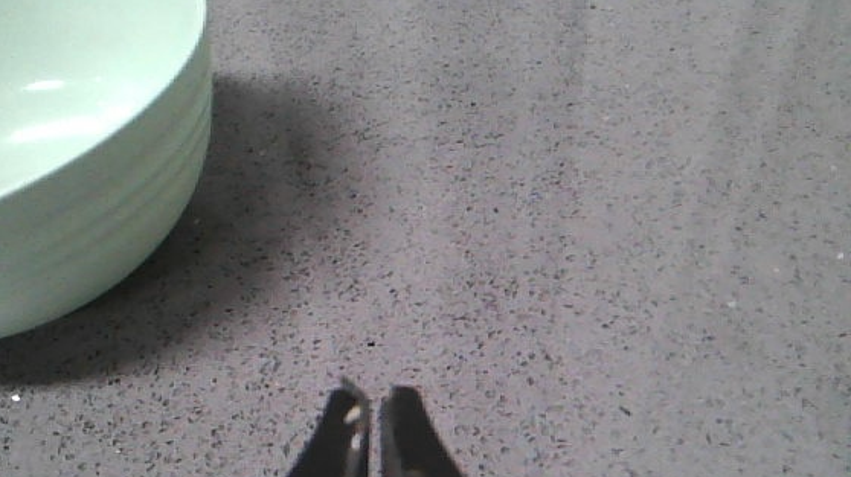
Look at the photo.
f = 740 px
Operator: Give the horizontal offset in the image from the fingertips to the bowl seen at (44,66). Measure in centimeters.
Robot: Left 14.9 cm.
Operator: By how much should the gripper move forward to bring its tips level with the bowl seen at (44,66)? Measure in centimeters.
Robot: 26.1 cm.
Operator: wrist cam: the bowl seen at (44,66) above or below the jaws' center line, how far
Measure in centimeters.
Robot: Up 2.2 cm.
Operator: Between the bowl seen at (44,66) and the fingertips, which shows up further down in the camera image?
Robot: The fingertips.
